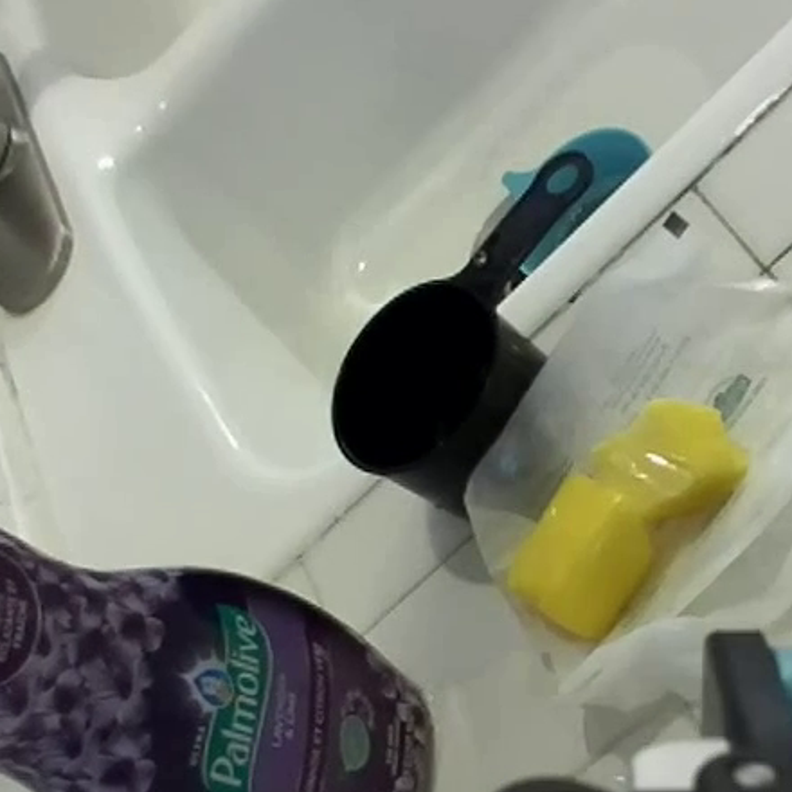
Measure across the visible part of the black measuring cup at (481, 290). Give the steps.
True size ≈ 13.2 cm
Edge pixels: (380, 476), (554, 157)
Size in the image = √((554 − 380)² + (476 − 157)²) = 363 px
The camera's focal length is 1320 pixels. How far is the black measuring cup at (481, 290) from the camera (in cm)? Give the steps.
Depth = focal length × true size ÷ size in the image = 1320 × 13.2 ÷ 363 = 48.0 cm
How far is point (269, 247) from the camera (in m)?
0.85
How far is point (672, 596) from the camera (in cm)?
43.2
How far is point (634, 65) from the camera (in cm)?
82.8
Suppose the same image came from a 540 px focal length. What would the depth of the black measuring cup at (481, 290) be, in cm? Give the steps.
Depth = focal length × true size ÷ size in the image = 540 × 13.2 ÷ 363 = 19.6 cm
